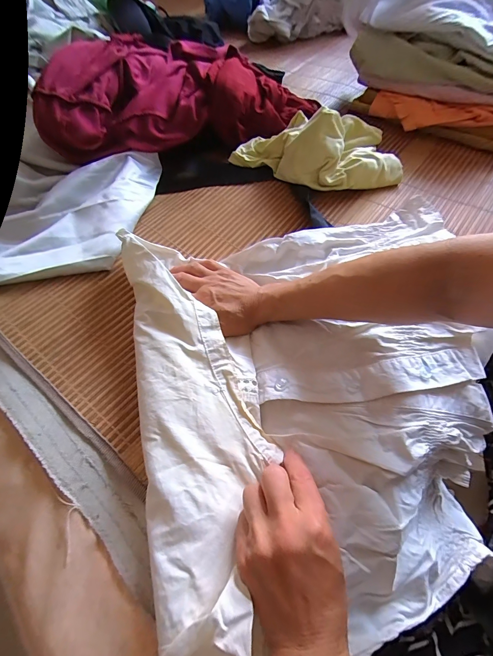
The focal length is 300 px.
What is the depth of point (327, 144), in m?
0.42
